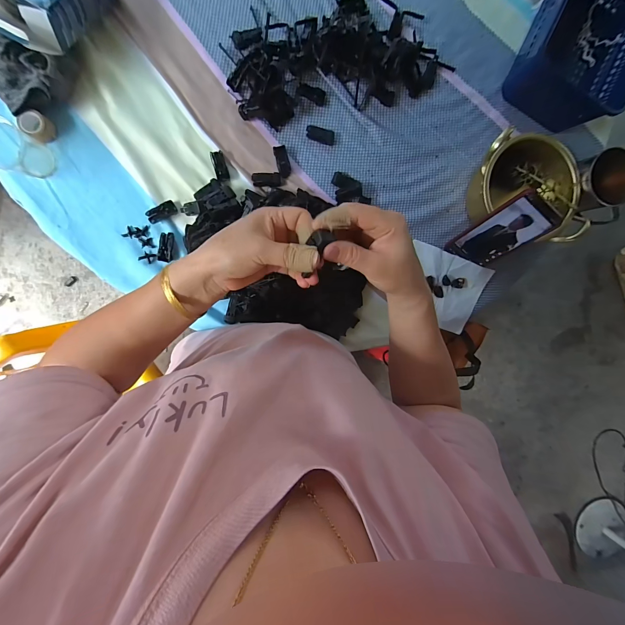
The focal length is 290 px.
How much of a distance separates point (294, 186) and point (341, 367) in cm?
34.7

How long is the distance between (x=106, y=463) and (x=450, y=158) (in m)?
0.638

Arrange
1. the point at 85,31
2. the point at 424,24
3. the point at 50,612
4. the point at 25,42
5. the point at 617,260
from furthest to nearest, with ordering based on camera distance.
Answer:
the point at 617,260 → the point at 424,24 → the point at 85,31 → the point at 25,42 → the point at 50,612

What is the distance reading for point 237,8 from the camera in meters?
0.461

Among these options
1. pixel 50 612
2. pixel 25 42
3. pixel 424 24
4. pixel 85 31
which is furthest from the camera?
pixel 424 24

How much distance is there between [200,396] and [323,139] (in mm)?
460

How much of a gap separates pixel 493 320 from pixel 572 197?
1.178 metres

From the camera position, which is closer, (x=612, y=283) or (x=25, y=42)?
(x=25, y=42)

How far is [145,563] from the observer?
0.141 m

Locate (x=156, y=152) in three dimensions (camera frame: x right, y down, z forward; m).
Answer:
(-0.253, -0.261, 0.471)

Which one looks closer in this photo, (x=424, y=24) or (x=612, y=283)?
(x=424, y=24)

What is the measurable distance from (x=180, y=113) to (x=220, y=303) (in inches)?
12.42

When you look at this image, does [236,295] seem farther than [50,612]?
Yes

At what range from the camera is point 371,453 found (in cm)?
21.5

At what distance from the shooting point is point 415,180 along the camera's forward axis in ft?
1.735

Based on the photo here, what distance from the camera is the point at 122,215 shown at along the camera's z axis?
47.9cm

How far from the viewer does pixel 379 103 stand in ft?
1.651

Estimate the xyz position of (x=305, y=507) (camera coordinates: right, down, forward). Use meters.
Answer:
(-0.004, 0.119, 0.184)

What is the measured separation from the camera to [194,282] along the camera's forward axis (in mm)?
258

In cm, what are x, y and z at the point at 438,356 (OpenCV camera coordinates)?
(14.3, 4.8, 33.2)

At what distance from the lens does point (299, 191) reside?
0.493m

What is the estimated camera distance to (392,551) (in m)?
0.176

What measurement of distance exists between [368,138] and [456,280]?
30.5 centimetres
